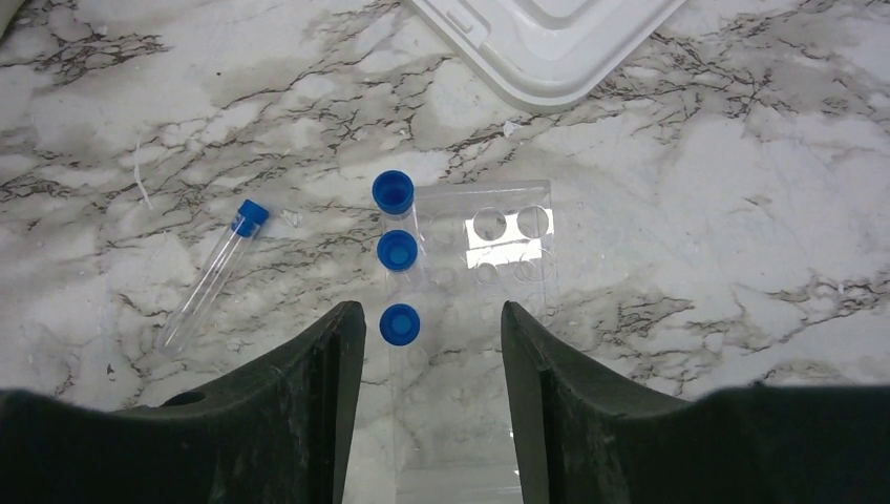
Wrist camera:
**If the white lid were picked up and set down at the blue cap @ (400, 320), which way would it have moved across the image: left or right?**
left

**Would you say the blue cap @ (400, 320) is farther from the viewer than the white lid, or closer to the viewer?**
closer

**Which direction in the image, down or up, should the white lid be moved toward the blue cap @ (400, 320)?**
down

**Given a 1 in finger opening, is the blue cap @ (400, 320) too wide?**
no

